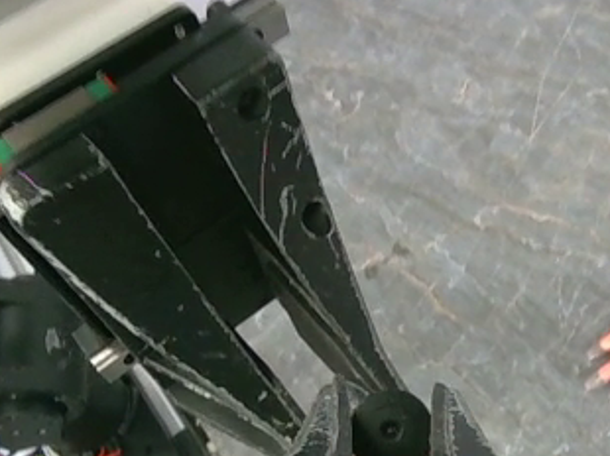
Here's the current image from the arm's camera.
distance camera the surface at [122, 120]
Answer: About 17.2 centimeters.
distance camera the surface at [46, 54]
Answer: About 16.9 centimeters.
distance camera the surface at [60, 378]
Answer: About 43.9 centimeters.
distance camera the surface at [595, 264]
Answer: About 50.3 centimeters.
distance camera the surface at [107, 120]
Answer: About 17.0 centimeters.
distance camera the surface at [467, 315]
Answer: About 51.3 centimeters.
